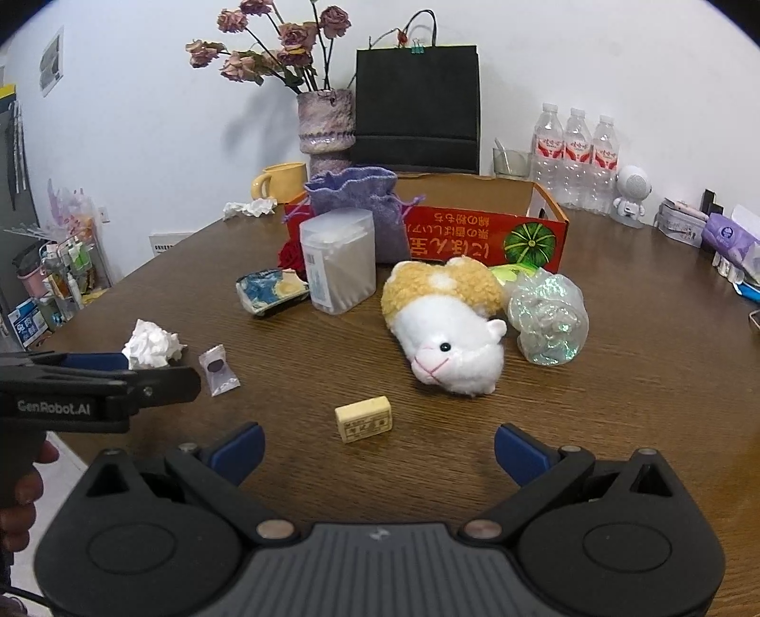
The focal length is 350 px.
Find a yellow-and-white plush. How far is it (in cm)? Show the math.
Pixel: (436, 309)
Edges: (392, 332), (505, 323)
Size in pixels = √((505 − 392)² + (332 − 323)²) = 113 px
Physical size ≈ 7.9 cm
Distance from the camera = focal length × physical size / size in pixels = 350 × 7.9 / 113 = 24.5 cm
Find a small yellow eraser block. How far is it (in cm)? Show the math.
Pixel: (365, 418)
Edges: (338, 426), (391, 411)
Size in pixels = √((391 − 338)² + (426 − 411)²) = 55 px
Physical size ≈ 3.2 cm
Distance from the camera = focal length × physical size / size in pixels = 350 × 3.2 / 55 = 20.4 cm
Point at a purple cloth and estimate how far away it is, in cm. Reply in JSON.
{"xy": [357, 187], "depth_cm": 28.2}
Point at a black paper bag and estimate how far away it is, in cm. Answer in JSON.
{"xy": [418, 97], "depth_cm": 56.1}
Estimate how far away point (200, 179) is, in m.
0.947
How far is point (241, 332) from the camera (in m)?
0.304
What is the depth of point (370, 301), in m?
0.333
